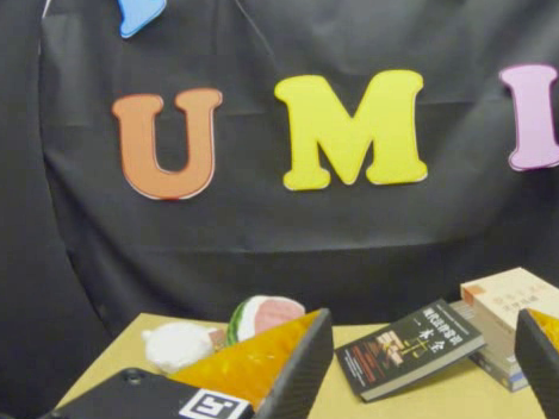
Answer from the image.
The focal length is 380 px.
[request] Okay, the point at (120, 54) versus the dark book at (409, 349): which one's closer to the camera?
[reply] the dark book at (409, 349)
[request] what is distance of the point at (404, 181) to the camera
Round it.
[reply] 89 cm
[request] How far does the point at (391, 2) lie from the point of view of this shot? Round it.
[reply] 81 cm
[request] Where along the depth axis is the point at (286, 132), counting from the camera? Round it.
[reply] 94 cm
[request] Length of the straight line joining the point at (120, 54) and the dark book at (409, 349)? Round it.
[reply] 112 cm
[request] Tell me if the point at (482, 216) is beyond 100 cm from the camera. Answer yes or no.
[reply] no
